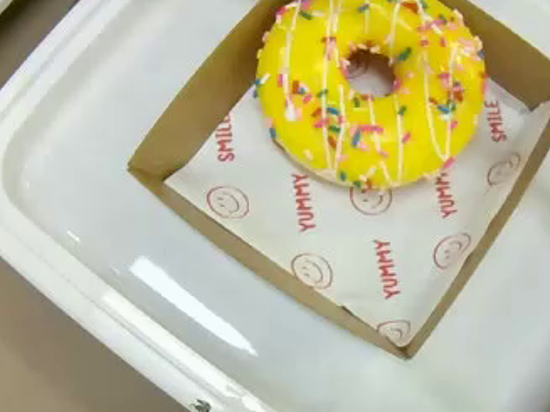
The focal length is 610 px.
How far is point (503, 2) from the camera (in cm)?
27.5
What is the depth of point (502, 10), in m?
0.27
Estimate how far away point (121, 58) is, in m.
0.24
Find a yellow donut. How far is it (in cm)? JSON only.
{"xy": [359, 140], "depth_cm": 22.7}
